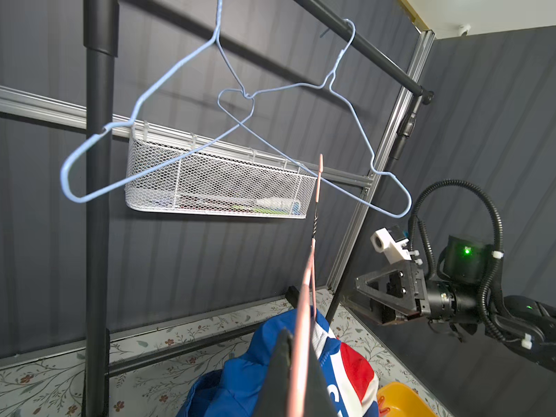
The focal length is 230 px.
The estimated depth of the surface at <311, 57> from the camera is 23 inches.
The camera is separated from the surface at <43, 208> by 17 inches.
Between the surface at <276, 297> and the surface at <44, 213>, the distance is 26 inches.
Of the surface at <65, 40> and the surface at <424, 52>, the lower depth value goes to the surface at <65, 40>.
